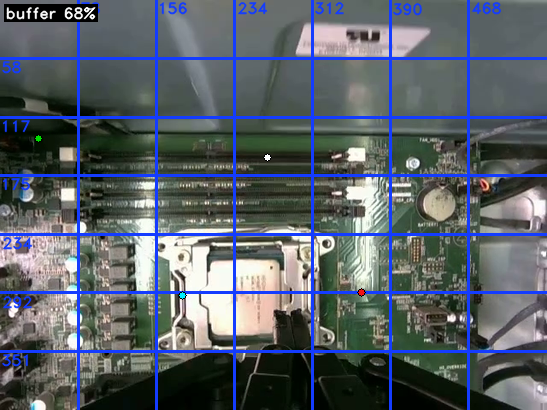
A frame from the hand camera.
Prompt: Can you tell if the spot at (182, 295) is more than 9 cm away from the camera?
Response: Yes

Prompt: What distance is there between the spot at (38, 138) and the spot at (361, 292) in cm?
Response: Approximately 20.4 cm

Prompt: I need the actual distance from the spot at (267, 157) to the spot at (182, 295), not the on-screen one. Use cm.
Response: Approximately 9.1 cm

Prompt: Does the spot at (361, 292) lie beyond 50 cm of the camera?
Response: No

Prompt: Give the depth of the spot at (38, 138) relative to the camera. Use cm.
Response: Approximately 18.5 cm

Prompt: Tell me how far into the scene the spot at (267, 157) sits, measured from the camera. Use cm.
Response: Approximately 19.4 cm

